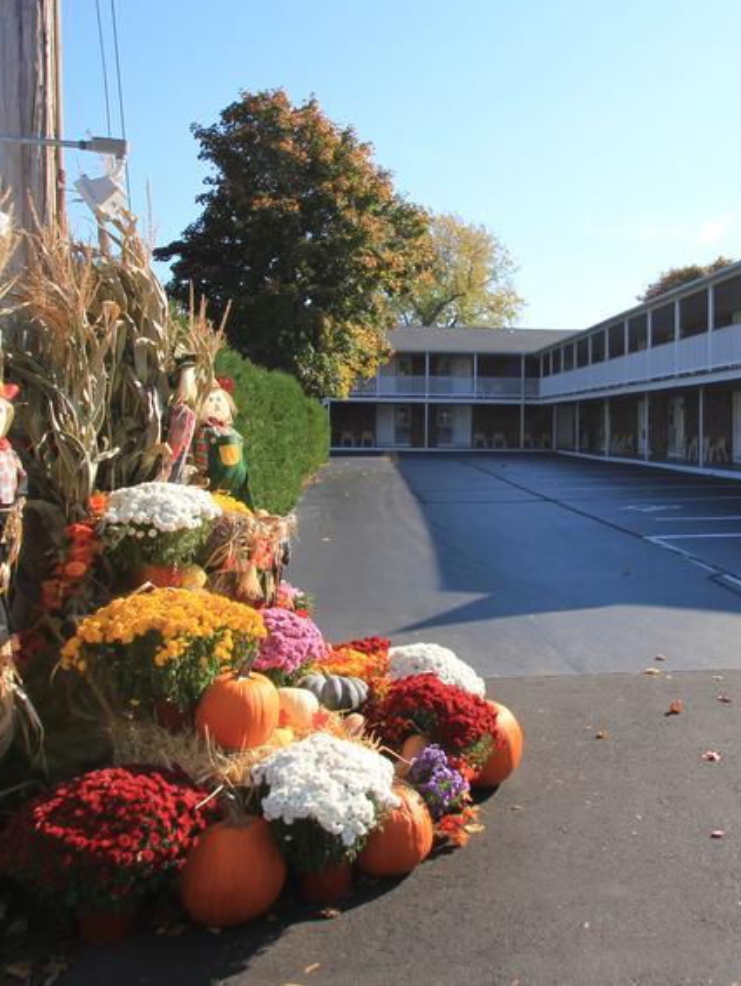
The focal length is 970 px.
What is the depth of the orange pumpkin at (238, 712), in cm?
364.5
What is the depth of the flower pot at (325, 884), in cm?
326.2
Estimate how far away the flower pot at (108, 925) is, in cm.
298.8
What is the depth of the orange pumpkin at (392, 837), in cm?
340.4
